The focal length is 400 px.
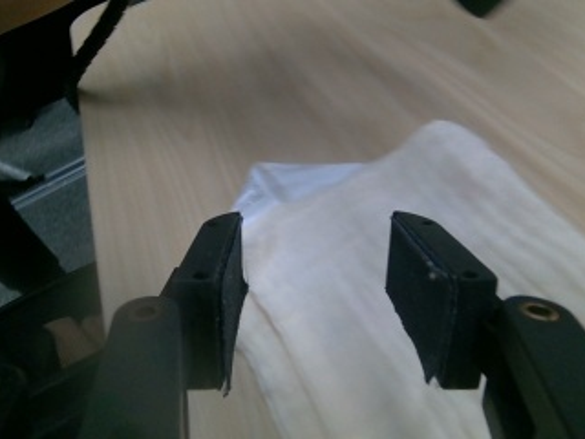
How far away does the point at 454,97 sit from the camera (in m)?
0.22

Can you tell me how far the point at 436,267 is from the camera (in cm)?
7.4

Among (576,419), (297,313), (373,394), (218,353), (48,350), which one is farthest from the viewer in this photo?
(48,350)

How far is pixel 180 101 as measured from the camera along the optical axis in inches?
10.79

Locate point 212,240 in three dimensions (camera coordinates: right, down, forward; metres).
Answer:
(-0.018, 0.005, 0.087)

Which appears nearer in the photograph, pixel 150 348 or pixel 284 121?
pixel 150 348

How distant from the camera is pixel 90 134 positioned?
0.28 meters

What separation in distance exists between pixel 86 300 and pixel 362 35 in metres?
0.34

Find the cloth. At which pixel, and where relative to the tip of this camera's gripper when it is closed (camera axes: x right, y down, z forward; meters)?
(335,278), offset (0.014, 0.020, 0.065)

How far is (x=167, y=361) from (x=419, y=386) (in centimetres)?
12.0

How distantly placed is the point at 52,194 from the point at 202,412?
1327 mm

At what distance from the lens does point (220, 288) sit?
0.237ft

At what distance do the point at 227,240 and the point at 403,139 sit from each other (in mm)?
153

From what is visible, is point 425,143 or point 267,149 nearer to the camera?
point 425,143

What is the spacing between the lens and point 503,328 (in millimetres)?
64

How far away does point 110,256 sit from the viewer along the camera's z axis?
0.696 feet

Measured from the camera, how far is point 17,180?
50.59 inches

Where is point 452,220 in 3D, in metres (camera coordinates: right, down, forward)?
(0.072, 0.000, 0.182)
